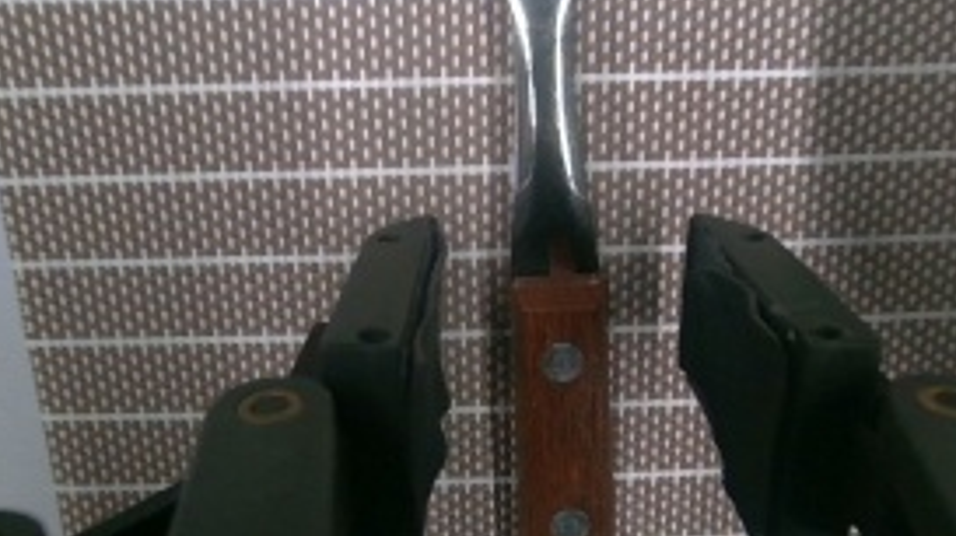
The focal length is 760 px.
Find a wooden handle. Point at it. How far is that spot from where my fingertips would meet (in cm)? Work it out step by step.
Where the fingertips would meet: at (556, 275), depth ≈ 11.2 cm
Wooden handle: at (562, 404), depth ≈ 10.9 cm
Forward = object depth - fingertip depth = 10.9 - 11.2 = -0.3 cm
Right of the fingertips ≈ 0.1 cm
Down from the fingertips ≈ 1.8 cm
Distance = sqrt(forward^2 + right^2 + down^2) = sqrt((-0.3)^2 + 0.1^2 + 1.8^2) = 1.8 cm
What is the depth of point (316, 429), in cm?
6.3
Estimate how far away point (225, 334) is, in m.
0.118
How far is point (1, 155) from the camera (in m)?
0.109
